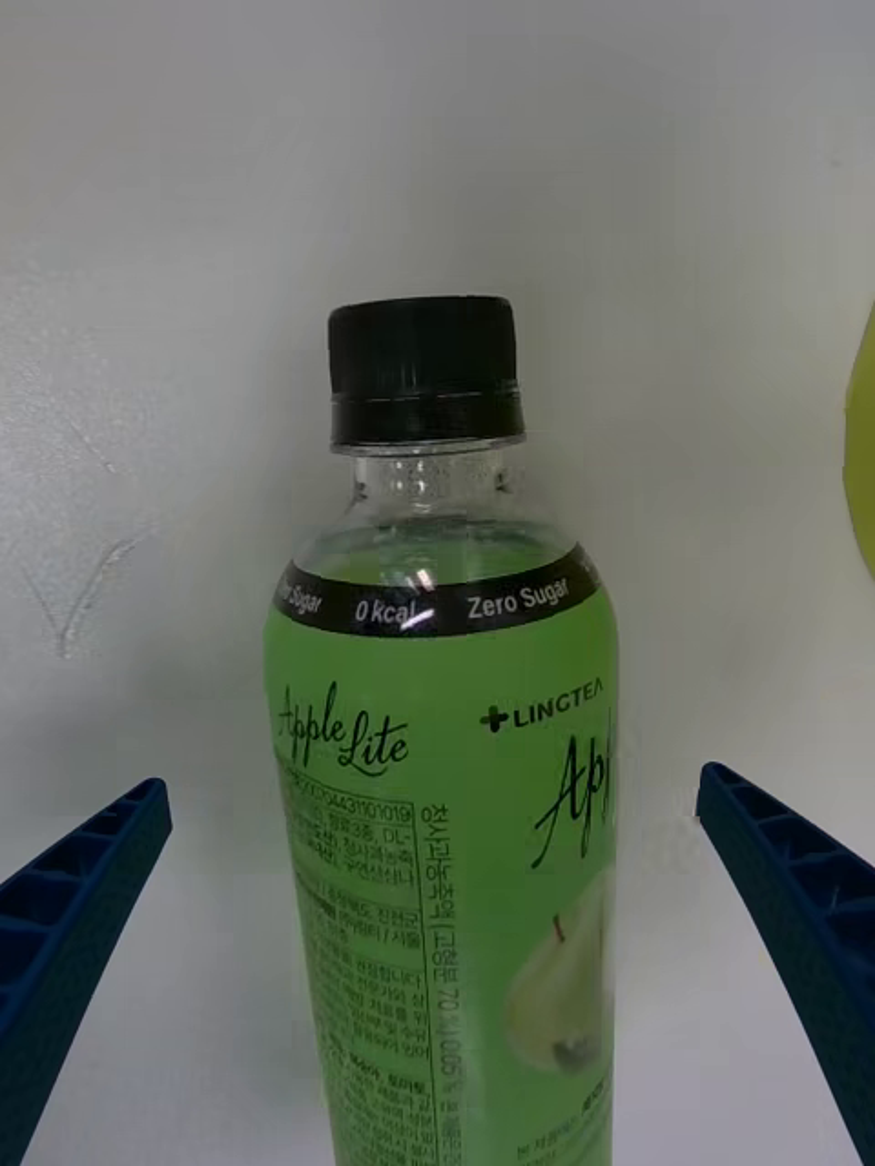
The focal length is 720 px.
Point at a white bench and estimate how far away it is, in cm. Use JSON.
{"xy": [166, 276], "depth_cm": 13.1}
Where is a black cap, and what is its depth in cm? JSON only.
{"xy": [422, 370], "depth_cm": 10.6}
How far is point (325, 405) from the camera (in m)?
0.146
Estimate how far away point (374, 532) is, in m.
0.111
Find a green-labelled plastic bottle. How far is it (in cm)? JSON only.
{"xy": [449, 802], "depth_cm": 10.5}
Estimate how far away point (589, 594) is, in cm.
11.3
